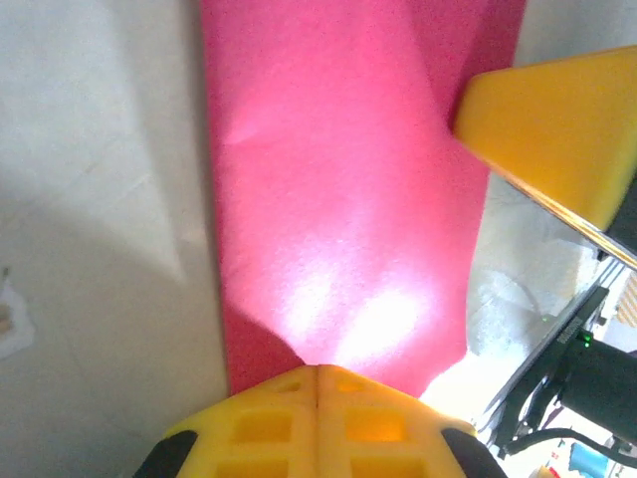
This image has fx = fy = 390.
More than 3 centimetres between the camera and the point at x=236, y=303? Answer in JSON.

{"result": true}

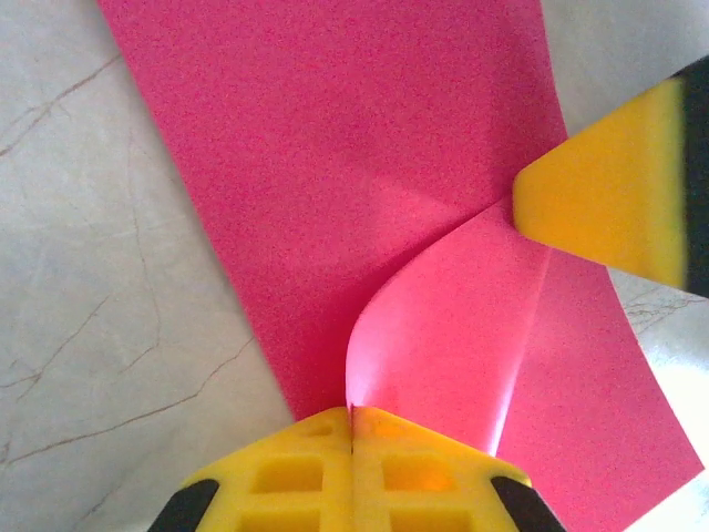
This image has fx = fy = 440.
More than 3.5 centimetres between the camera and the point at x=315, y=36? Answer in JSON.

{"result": true}

